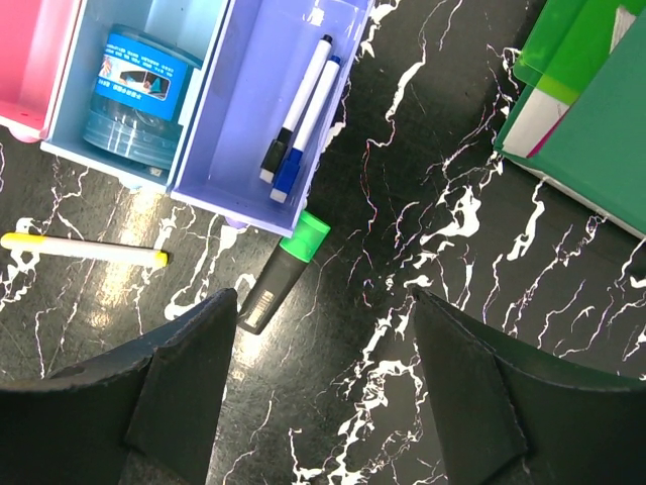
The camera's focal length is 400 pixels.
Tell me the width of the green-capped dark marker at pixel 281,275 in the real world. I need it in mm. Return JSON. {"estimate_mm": 27}
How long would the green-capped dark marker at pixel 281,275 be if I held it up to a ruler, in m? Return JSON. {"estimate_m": 0.105}
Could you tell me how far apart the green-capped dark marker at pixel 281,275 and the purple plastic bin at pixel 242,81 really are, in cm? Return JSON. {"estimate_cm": 14.6}
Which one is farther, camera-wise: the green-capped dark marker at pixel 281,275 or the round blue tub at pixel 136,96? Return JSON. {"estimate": "green-capped dark marker"}
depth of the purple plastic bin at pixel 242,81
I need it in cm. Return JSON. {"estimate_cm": 28.8}
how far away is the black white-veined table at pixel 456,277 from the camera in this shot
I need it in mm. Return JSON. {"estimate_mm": 324}
